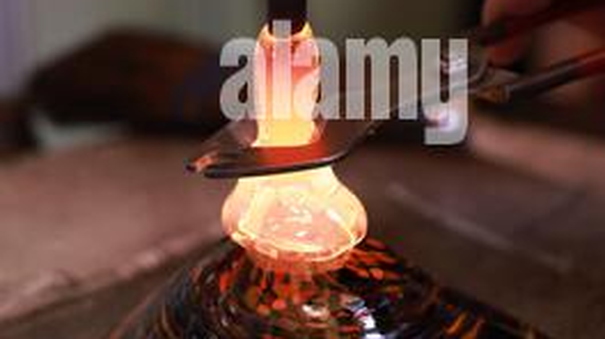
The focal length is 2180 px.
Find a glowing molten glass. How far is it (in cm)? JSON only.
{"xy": [299, 195], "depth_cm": 105.7}
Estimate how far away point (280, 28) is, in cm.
101.9
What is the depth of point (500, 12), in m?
1.223
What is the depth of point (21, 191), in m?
1.418
